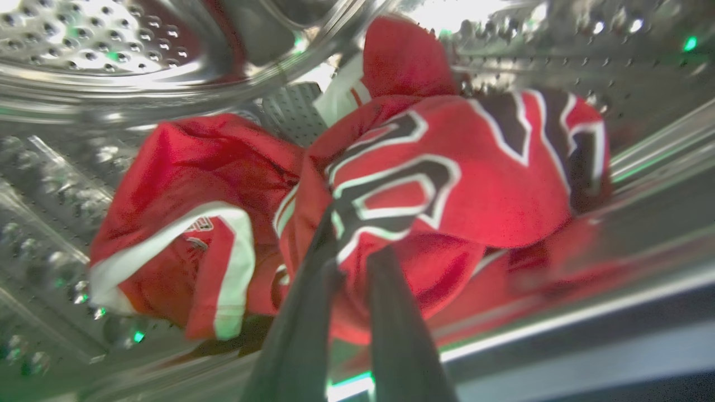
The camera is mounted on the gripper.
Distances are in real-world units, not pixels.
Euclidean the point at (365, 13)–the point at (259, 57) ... 12.1 cm
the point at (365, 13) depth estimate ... 28.7 cm
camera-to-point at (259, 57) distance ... 29.1 cm
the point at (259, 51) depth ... 28.8 cm
